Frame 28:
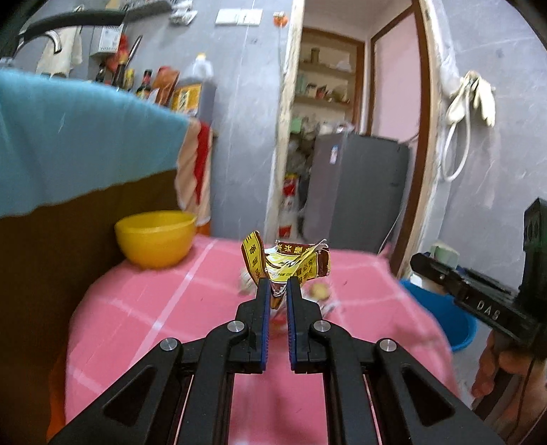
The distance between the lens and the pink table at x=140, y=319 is 18 centimeters.
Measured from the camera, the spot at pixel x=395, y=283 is 31 centimeters away.
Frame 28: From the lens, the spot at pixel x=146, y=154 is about 28 centimeters away.
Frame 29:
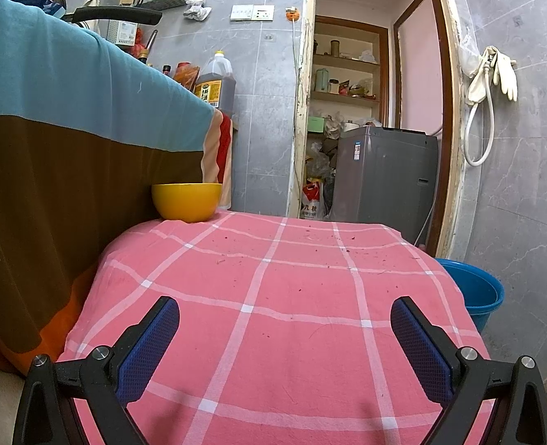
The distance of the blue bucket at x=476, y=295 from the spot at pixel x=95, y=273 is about 74 centimeters.
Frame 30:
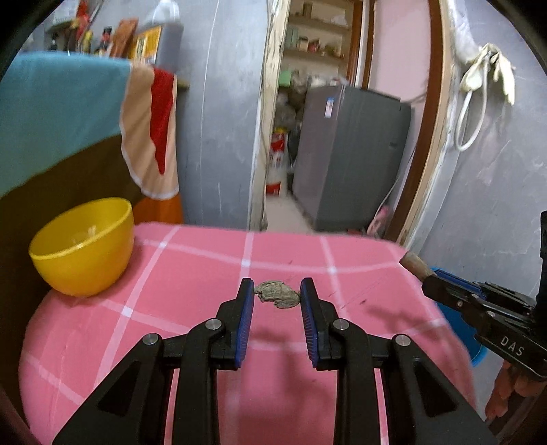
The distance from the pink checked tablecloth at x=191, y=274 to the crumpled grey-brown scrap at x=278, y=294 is 13 centimeters.
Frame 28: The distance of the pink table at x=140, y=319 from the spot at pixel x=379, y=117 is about 197 centimeters.
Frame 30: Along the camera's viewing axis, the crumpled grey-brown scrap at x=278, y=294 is 12 centimeters out.
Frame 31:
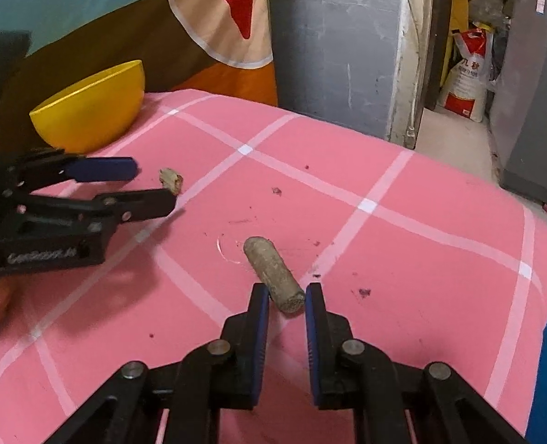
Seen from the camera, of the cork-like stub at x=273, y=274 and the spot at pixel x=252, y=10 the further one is the spot at pixel x=252, y=10.
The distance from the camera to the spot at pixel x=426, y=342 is 10 centimeters.
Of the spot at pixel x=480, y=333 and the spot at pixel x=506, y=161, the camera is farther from the spot at pixel x=506, y=161.
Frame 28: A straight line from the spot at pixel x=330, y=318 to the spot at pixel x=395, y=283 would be 15 centimeters long.
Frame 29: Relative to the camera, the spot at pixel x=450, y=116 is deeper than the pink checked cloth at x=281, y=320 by 66 centimeters.
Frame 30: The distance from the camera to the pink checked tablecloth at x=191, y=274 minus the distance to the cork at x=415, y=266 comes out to 7 centimeters.
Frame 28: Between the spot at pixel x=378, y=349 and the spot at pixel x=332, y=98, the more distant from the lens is the spot at pixel x=332, y=98.
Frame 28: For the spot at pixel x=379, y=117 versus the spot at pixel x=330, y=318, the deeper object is the spot at pixel x=379, y=117.
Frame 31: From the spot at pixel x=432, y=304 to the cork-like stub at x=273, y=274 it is 8 centimeters.
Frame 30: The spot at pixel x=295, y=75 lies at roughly 137 centimeters from the camera.
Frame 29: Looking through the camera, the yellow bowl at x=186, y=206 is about 40 centimeters away.
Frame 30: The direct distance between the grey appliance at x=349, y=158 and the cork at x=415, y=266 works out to 97 centimeters.
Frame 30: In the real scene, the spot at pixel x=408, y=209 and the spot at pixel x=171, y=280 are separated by 96 centimeters, point to point.
